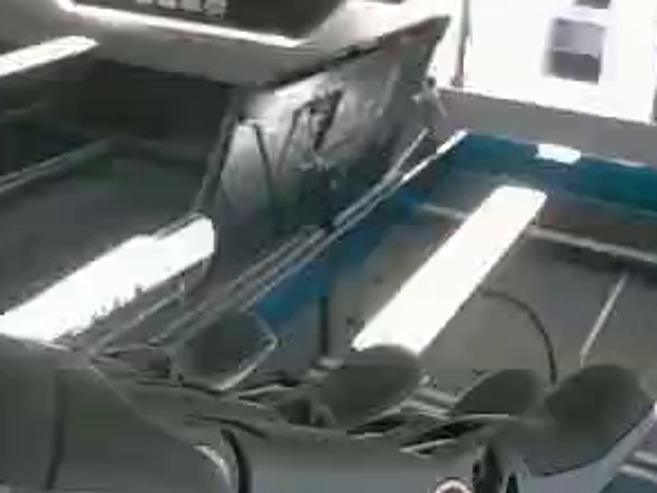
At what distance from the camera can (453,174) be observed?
3600 mm

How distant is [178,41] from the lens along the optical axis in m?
4.597

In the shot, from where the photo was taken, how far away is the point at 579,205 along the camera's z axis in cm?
353.0

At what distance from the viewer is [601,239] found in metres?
3.501
